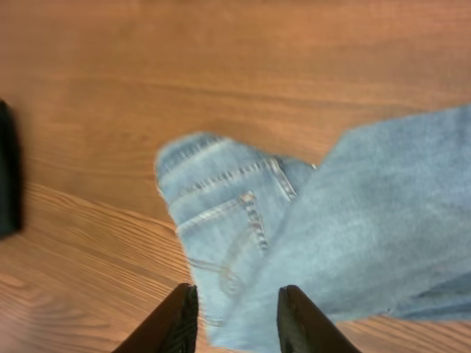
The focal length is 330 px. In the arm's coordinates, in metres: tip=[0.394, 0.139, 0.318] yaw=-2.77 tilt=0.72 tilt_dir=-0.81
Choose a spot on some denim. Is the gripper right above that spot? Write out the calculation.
Denim: at (411, 231)
Going straight down, the gripper lands at: (317, 269)
Offset right in the image ~ 0.098 m
Offset up in the image ~ 0.039 m
Image right, in the arm's axes = (cos(yaw), sin(yaw)) = (cos(-2.77), sin(-2.77)) = (-0.932, -0.363)
Image up, in the arm's axes = (-sin(yaw), cos(yaw)) = (0.363, -0.932)
Move = offset right * image right + offset up * image up = 0.098 * (-0.932, -0.363) + 0.039 * (0.363, -0.932) = (-0.077, -0.072) m
Goal = tip + move = (0.394, 0.139) + (-0.077, -0.072) = (0.317, 0.067) m
Length of the move = sqrt((-0.077)**2 + (-0.072)**2) = 0.105 m
Lined up (within 0.02 m)? 0.105 >= 0.02, so no
